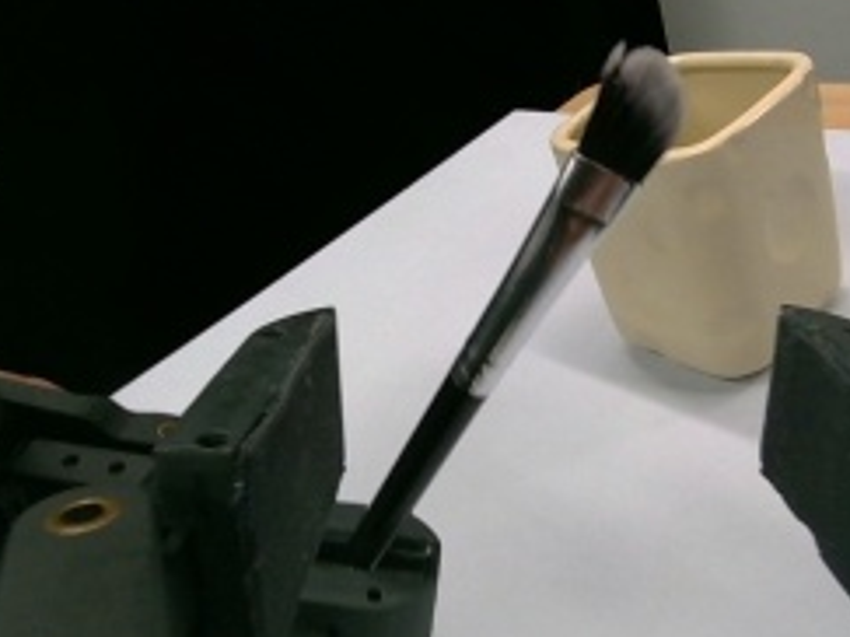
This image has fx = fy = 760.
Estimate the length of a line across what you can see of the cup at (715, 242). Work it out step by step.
Real size: about 13.0 cm
Edges: (715, 54), (715, 376)
Size in pixels = 376 - 54 = 322 px
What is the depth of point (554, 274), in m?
0.103
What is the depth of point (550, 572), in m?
0.269
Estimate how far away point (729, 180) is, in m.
0.252
